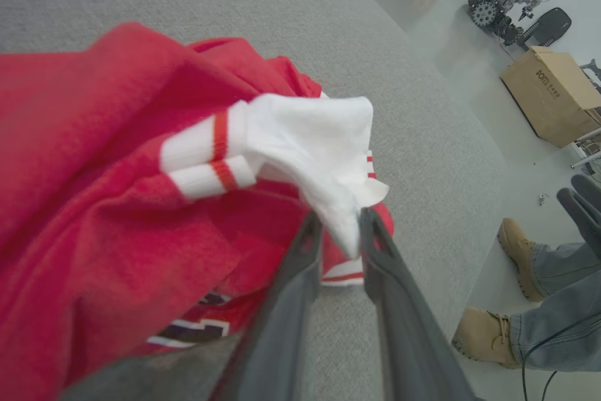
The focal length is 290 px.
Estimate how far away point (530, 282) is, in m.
0.847
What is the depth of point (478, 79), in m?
1.899
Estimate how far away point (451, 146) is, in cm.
33.3
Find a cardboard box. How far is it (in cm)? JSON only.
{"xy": [555, 93], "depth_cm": 173.2}
